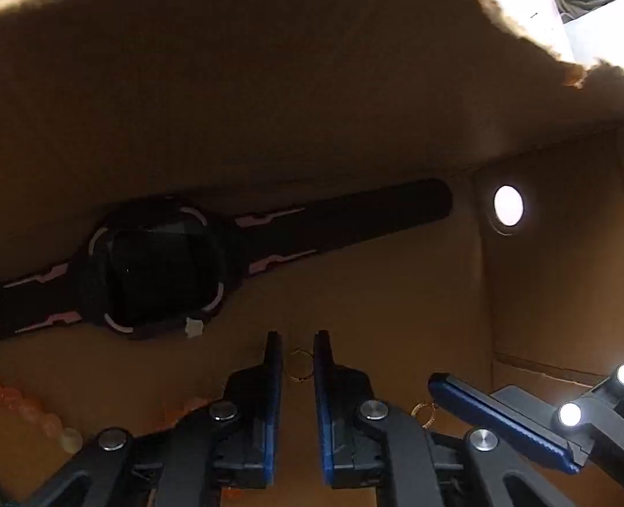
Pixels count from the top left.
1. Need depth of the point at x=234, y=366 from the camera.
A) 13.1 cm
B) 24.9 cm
A)
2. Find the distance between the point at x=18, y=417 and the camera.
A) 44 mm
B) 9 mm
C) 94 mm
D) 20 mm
C)
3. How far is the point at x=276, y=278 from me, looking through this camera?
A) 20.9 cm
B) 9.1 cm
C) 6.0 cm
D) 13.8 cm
D)
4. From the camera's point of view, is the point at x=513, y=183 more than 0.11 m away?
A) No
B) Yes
B)
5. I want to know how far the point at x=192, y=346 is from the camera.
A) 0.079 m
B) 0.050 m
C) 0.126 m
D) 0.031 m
C)
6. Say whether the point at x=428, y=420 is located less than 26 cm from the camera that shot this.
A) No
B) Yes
B)
